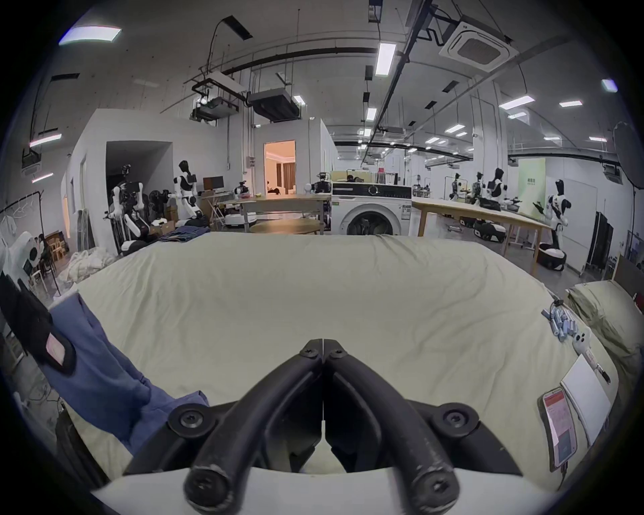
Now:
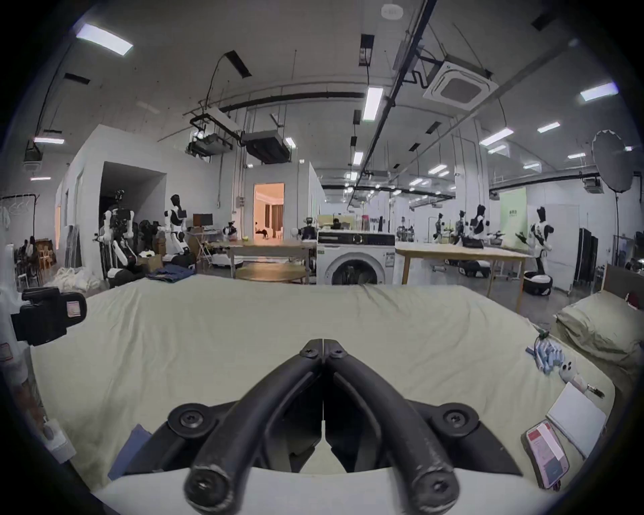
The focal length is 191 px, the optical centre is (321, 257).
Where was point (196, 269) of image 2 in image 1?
[210, 229]
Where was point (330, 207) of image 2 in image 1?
[343, 164]
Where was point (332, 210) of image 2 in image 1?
[346, 167]
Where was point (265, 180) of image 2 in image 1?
[275, 139]
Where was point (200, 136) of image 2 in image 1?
[204, 101]
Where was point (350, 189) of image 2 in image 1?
[364, 146]
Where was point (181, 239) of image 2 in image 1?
[193, 204]
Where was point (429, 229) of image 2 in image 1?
[445, 188]
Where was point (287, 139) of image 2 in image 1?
[295, 96]
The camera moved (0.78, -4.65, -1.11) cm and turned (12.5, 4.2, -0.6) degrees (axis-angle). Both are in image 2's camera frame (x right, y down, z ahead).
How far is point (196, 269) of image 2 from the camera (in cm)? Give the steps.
In image 1: (210, 229)
Lens distortion: too large to triangulate
Depth: about 339.2 cm
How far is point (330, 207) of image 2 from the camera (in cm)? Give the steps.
In image 1: (343, 164)
Lens distortion: too large to triangulate
Depth: about 809.7 cm
